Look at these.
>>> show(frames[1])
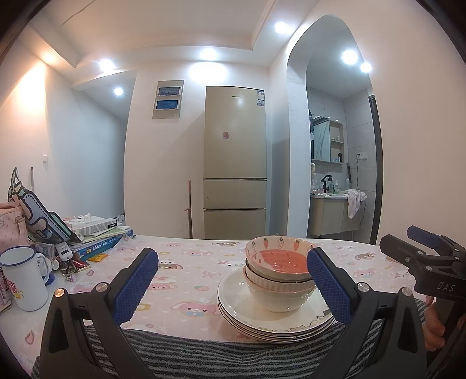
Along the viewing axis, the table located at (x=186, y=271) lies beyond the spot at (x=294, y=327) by 0.7 ft.
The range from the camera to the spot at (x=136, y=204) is 5.7 ft.
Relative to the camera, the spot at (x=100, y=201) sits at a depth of 8.7 ft.
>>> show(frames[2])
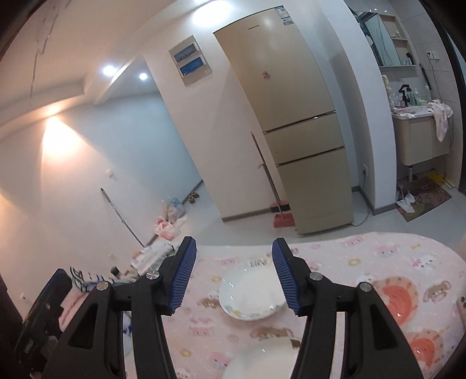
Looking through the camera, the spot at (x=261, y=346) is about 0.8 ft away.
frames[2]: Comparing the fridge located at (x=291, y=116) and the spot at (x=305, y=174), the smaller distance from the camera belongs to the fridge located at (x=291, y=116).
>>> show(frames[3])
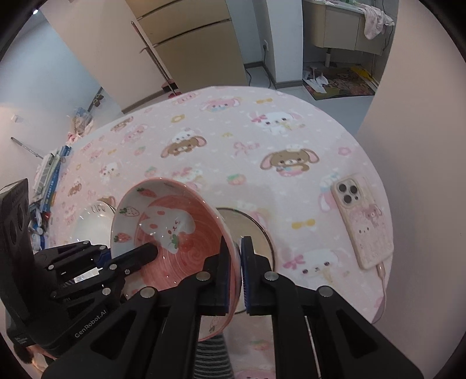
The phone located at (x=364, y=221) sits 0.7 ft from the camera.
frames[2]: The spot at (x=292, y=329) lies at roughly 0.9 ft from the camera.
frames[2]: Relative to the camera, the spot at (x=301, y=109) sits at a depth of 3.2 ft.
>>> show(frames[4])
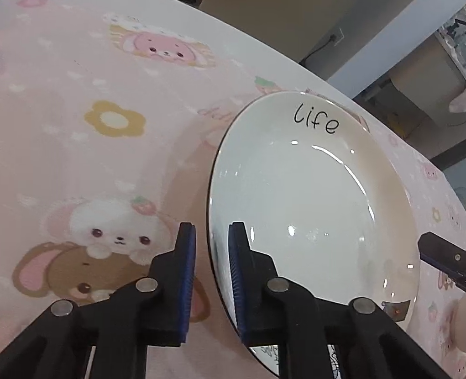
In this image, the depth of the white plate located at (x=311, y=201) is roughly 0.6 ft.
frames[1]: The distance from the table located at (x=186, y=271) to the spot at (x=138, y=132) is 5.9 ft.
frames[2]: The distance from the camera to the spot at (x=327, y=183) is 3.8 ft.
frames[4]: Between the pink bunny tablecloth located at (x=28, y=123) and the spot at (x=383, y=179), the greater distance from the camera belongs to the spot at (x=383, y=179).
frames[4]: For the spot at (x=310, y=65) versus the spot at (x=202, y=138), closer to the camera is the spot at (x=202, y=138).
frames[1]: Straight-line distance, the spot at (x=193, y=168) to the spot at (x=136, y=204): 2.4 ft.
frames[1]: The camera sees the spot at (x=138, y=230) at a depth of 5.7 ft.
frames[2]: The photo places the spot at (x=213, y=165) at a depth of 6.1 ft.
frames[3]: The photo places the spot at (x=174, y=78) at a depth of 3.4 ft.
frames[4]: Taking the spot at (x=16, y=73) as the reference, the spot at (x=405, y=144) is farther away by 0.7 ft.
